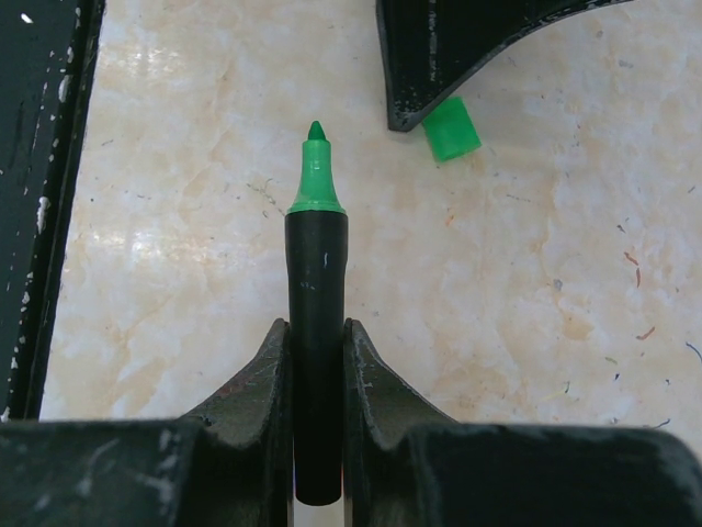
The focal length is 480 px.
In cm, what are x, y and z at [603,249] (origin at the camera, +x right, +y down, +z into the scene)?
(15.2, -0.8, 28.9)

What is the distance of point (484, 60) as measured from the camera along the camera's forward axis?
209 millimetres

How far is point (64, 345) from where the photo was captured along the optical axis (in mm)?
217

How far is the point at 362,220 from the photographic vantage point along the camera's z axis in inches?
10.11

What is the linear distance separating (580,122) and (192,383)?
0.27 m

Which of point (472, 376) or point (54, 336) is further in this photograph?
point (472, 376)

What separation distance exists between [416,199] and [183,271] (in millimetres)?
130

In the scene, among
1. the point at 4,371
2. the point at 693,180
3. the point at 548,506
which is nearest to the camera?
the point at 548,506

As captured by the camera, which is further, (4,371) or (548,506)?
(4,371)

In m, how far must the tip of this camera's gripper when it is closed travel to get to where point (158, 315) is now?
0.12

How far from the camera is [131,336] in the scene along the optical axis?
0.22 meters

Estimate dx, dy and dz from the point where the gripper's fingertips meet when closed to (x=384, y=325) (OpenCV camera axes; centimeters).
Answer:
(2.6, 1.1, 10.4)

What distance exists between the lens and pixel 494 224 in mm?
274

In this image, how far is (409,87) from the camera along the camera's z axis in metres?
0.23

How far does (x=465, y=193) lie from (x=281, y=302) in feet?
0.40

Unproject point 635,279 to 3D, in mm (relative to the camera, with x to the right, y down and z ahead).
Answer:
(173, 10, 291)

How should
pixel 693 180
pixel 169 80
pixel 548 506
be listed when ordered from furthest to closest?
1. pixel 693 180
2. pixel 169 80
3. pixel 548 506

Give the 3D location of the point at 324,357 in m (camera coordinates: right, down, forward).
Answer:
(-0.007, 0.023, 0.117)

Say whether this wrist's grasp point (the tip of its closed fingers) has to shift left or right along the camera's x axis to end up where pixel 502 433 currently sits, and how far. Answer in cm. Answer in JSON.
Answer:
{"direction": "right", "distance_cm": 2.0}

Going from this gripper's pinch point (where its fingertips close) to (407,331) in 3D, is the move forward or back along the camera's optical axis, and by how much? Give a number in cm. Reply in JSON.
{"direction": "forward", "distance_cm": 10.6}

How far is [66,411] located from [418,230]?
0.644 feet

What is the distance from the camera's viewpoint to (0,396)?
20.7cm

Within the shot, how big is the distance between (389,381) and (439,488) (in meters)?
0.06

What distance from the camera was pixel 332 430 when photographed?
0.395 ft

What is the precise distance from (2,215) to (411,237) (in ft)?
0.66

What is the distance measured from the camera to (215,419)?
73 mm

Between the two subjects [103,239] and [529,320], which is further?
[529,320]
